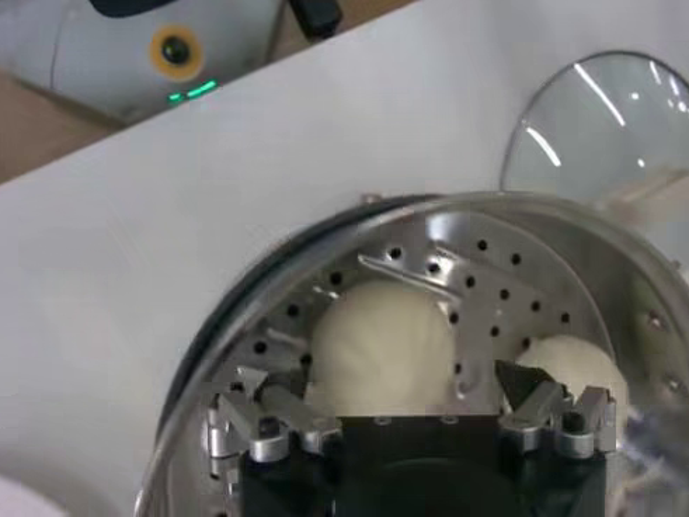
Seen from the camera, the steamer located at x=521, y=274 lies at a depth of 27.4 cm.
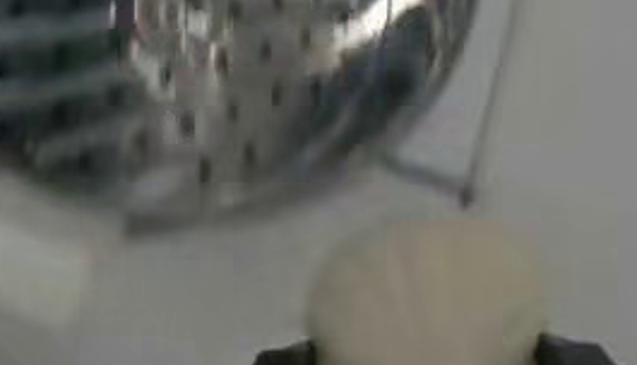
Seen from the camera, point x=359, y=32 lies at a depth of 39.3 cm.
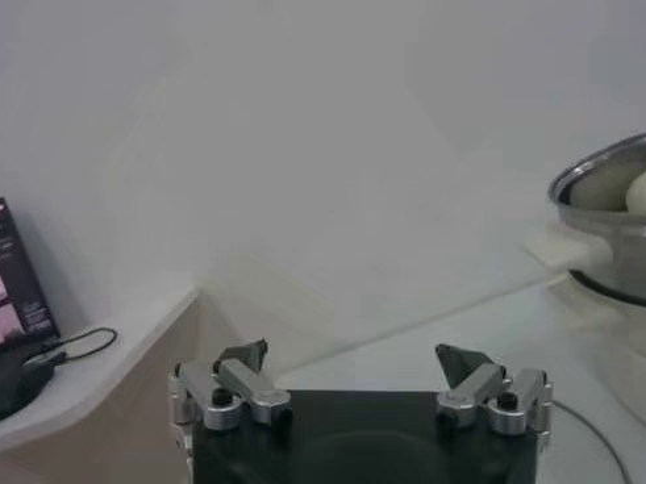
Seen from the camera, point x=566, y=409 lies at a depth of 43.2 cm.
